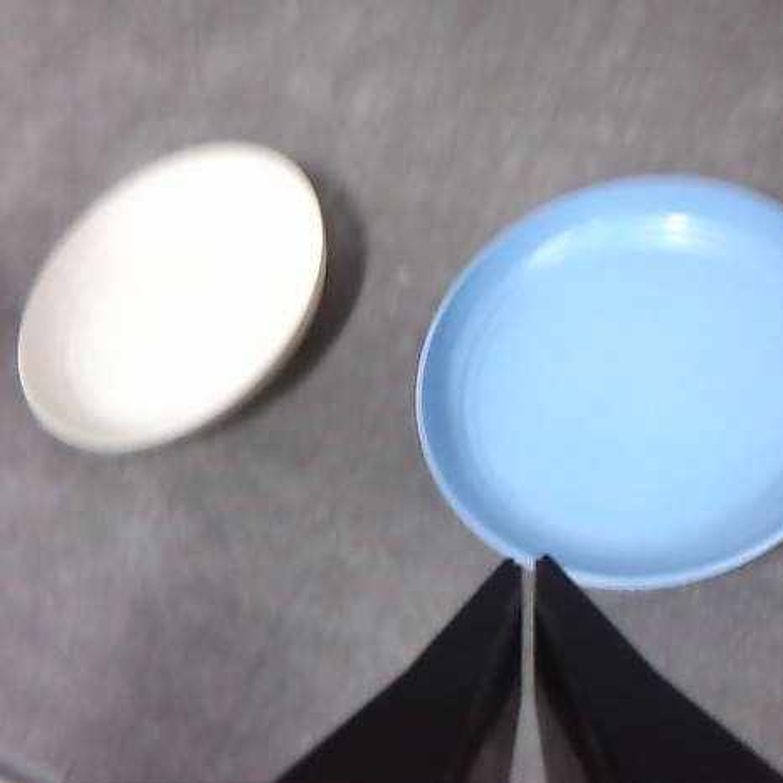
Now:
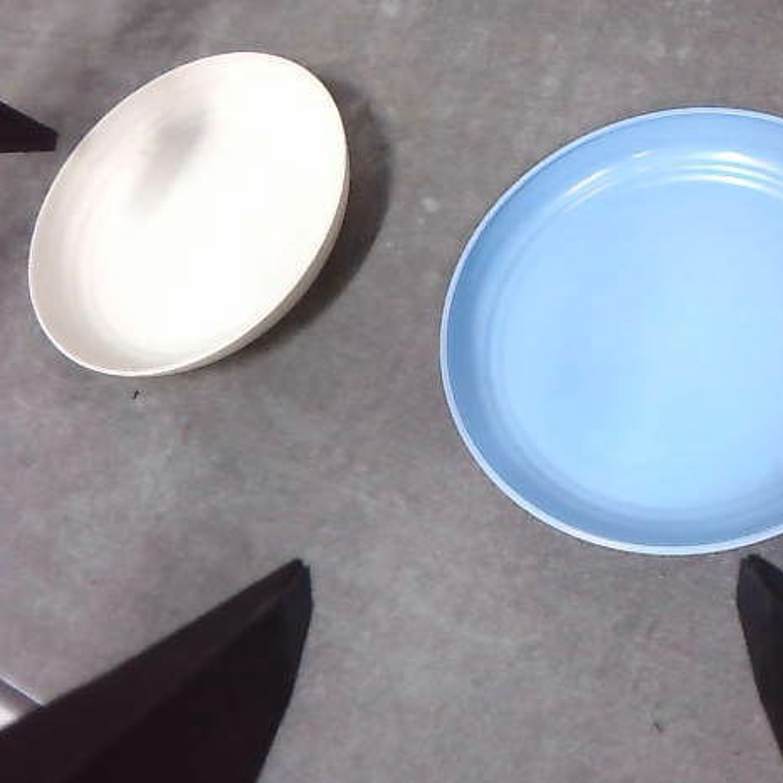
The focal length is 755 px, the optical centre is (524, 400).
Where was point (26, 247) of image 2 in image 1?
[11, 334]
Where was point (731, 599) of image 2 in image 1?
[705, 629]
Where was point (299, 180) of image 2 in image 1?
[281, 258]
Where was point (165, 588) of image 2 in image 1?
[150, 655]
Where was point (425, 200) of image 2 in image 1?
[399, 273]
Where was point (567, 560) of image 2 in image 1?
hidden
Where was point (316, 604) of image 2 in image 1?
[302, 657]
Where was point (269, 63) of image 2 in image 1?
[251, 153]
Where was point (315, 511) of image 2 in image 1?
[298, 569]
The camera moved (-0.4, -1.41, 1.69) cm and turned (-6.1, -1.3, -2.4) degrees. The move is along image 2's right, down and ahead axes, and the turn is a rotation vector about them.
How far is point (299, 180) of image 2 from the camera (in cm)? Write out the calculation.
Same point in image 1: (281, 258)
Lens distortion: small
Corrected for the turn = (281, 258) rotated by (6.1, 1.3, 2.4) degrees = (301, 164)
Shift in y = 164 - 180 = -16 px
Pixels from centre = 164 - 400 = -236 px
Depth = (focal length * move down - pixels from centre * move ahead) / shift = (755 * (-1.41) - (-236) * 1.69) / (-16) = (-1064.55 - (-398.84)) / (-16) = -665.71 / (-16) = 41.6 cm
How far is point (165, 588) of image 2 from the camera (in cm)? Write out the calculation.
Same point in image 1: (150, 655)
Lens distortion: small
Corrected for the turn = (150, 655) rotated by (6.1, 1.3, 2.4) degrees = (173, 551)
Shift in y = 551 - 588 = -37 px
Pixels from centre = 551 - 400 = 151 px
Depth = (focal length * move down - pixels from centre * move ahead) / shift = (755 * (-1.41) - 151 * 1.69) / (-37) = (-1064.55 - 255.19) / (-37) = -1319.74 / (-37) = 35.7 cm
